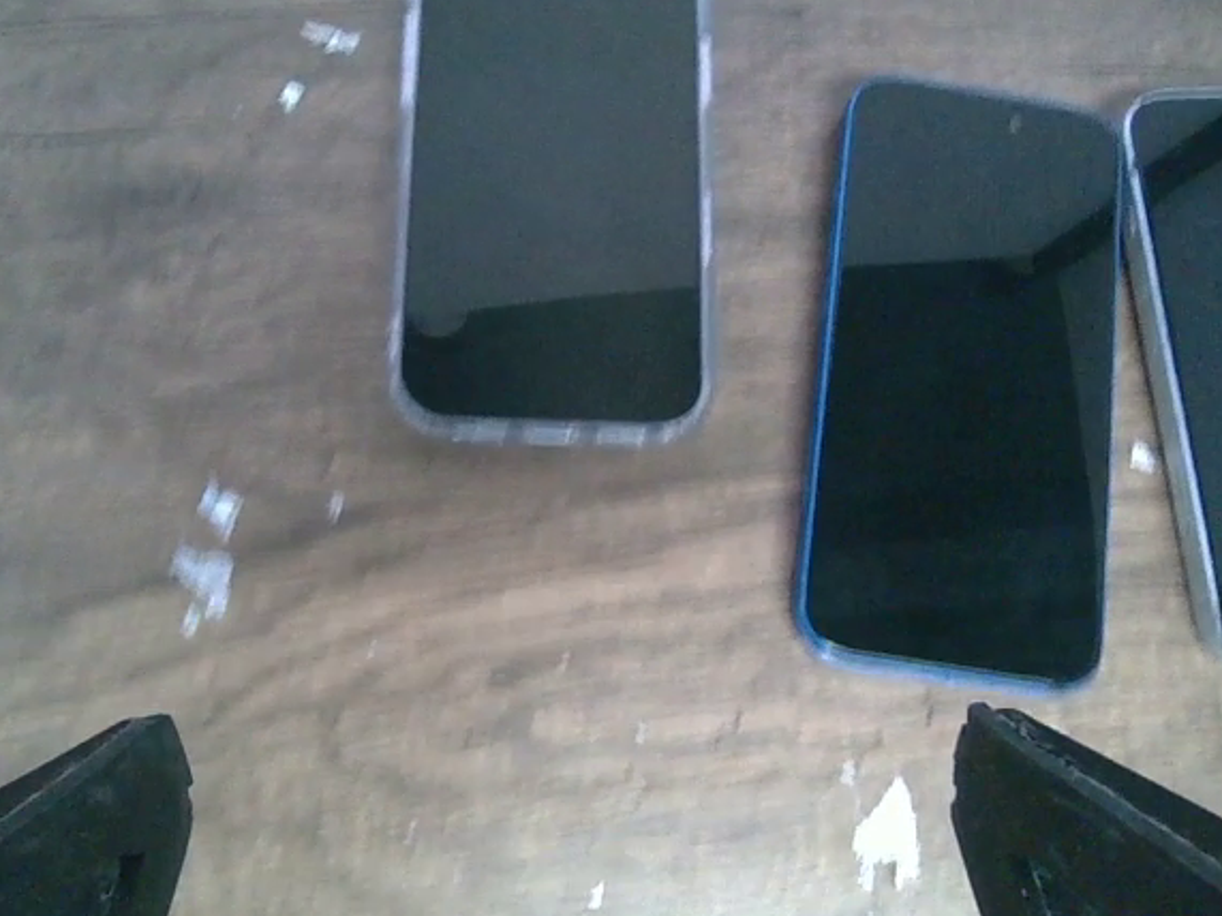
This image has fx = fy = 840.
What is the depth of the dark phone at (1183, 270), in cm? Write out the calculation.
Real span ≈ 12.0 cm
Edges: (1183, 90), (1183, 555)
Span in pixels = 555 - 90 = 465 px
Distance = focal length × real span / span in pixels = 840 × 12.0 / 465 = 21.7 cm
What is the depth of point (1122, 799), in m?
0.07
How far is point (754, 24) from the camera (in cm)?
22.3
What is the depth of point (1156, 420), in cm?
20.9
